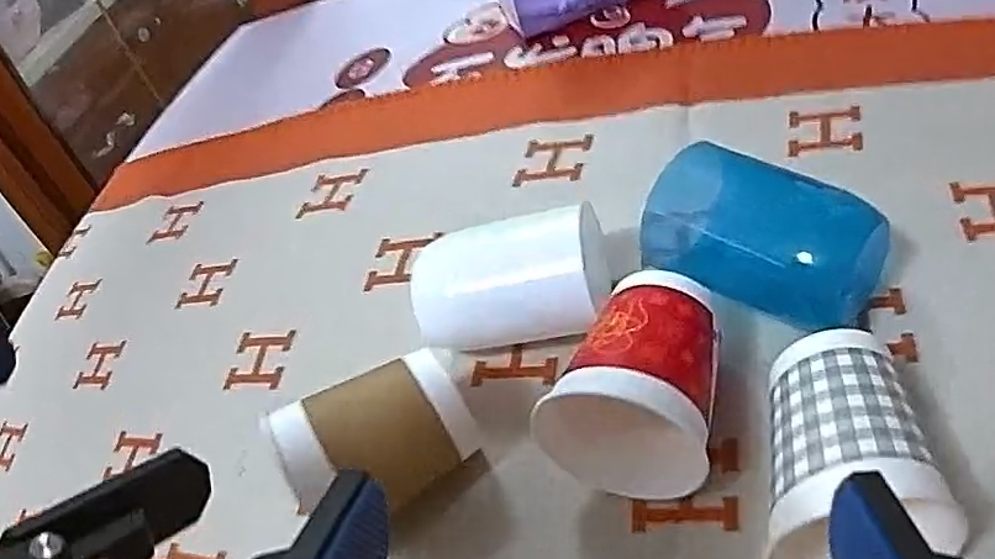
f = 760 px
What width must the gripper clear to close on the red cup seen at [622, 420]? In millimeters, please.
Maybe 60 mm.

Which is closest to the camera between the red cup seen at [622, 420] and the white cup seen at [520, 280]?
The red cup is closer.

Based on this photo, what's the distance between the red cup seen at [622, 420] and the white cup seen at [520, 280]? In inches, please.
Somewhere around 3.7 in.

